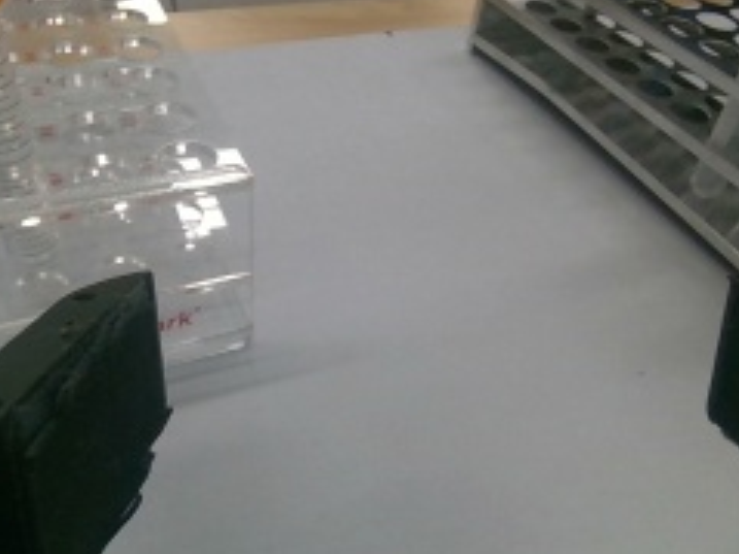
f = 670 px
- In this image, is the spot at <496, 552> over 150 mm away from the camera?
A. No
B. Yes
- B.
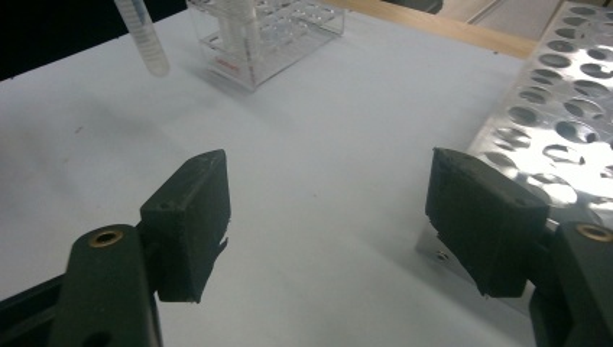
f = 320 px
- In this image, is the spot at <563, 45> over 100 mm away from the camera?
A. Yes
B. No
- A.
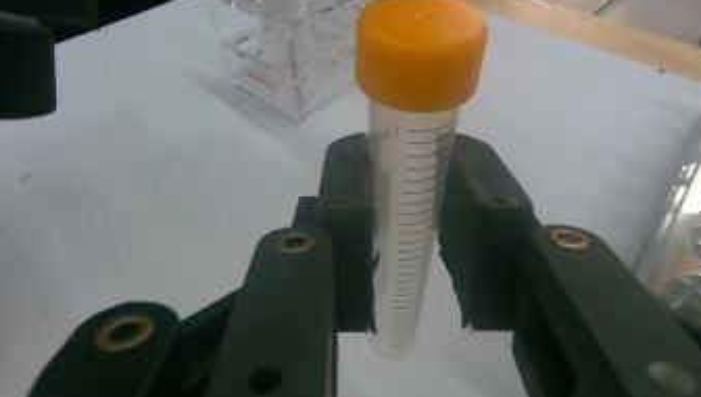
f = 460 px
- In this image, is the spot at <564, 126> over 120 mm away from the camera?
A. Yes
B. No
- A.
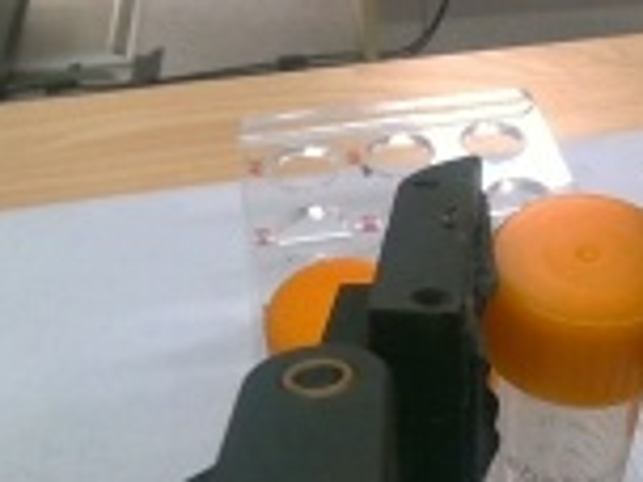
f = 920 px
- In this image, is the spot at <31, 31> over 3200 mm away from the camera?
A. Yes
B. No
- B.
